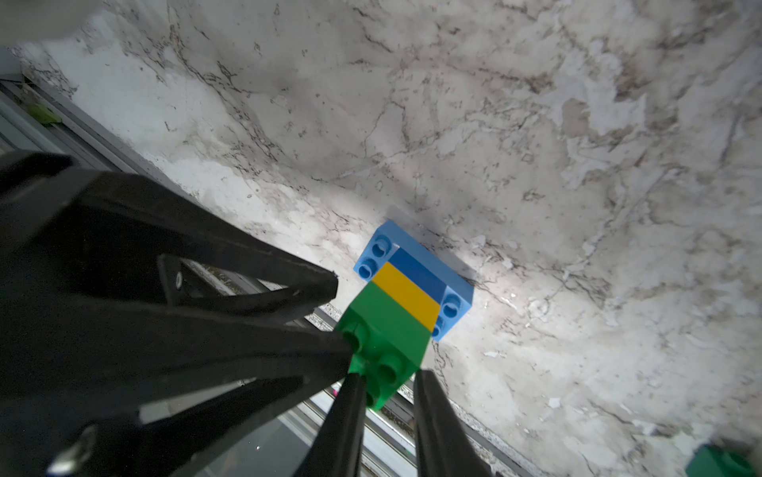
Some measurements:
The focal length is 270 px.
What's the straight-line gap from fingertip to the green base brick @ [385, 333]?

1.9 centimeters in a straight line.

